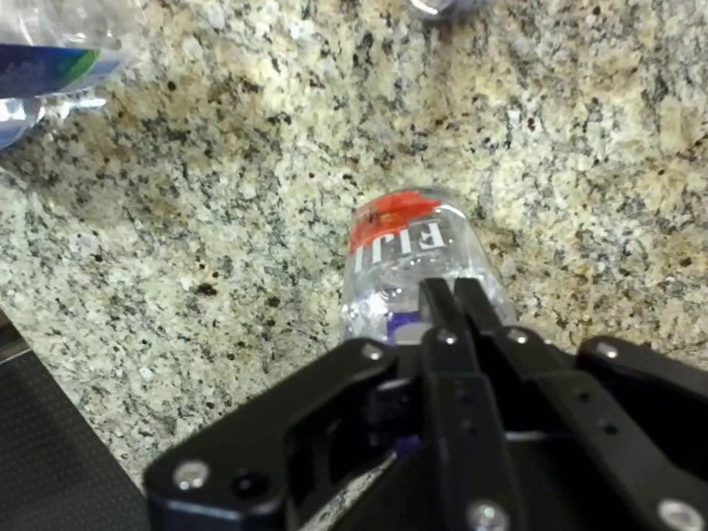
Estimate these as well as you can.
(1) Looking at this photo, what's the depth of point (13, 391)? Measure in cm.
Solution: 141.7 cm
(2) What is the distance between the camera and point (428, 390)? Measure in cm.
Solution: 10.2 cm
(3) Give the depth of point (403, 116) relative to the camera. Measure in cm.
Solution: 29.4 cm
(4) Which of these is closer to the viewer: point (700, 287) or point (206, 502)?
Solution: point (206, 502)
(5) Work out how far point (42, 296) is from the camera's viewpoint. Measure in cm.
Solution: 34.3 cm
